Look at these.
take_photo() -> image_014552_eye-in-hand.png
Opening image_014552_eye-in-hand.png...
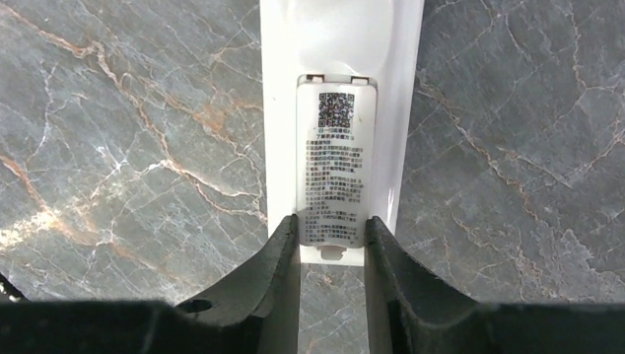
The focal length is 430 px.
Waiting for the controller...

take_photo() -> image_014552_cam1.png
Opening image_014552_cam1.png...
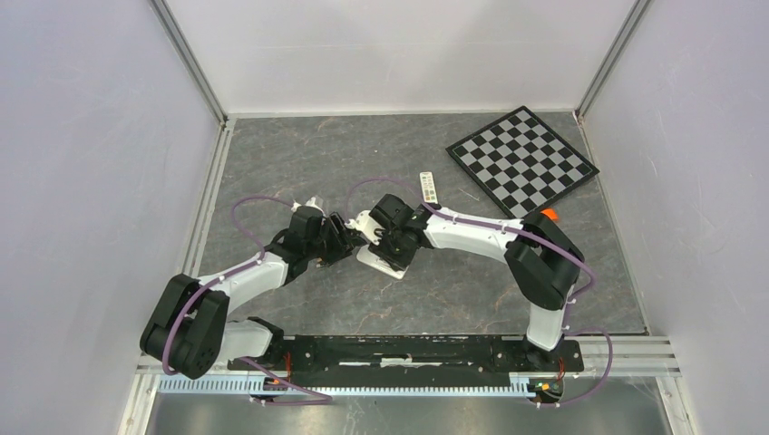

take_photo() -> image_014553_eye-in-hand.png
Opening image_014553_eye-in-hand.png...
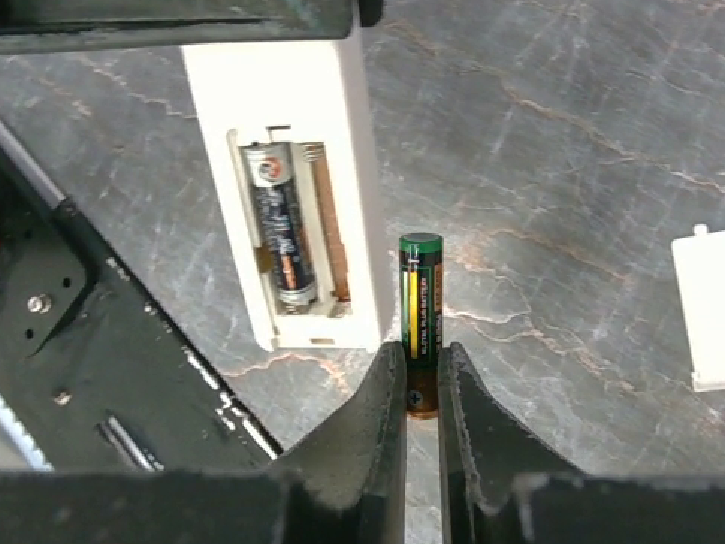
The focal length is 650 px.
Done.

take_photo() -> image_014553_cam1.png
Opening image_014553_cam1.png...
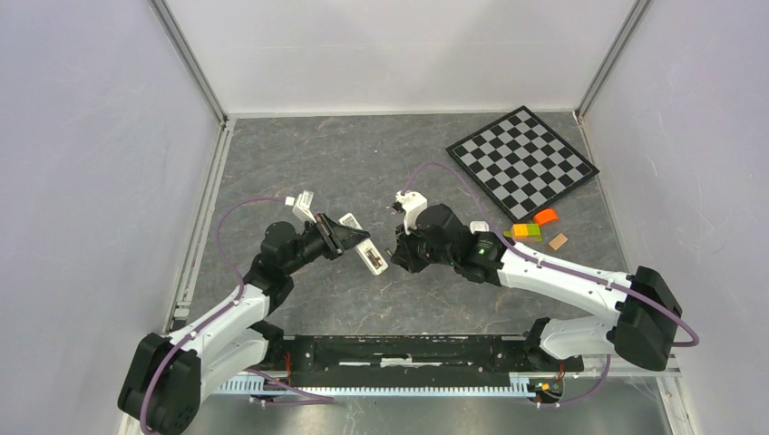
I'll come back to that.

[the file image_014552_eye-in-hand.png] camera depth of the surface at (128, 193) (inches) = 7
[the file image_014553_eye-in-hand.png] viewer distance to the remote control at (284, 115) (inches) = 6
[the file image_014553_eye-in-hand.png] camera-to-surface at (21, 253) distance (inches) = 15
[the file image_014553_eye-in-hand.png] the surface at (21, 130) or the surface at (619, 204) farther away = surface at (21, 130)
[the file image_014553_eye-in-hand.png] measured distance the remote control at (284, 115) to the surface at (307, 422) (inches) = 8
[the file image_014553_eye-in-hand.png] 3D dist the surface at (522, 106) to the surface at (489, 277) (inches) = 3
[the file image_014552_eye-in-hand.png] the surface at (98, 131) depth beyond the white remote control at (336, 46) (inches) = 2
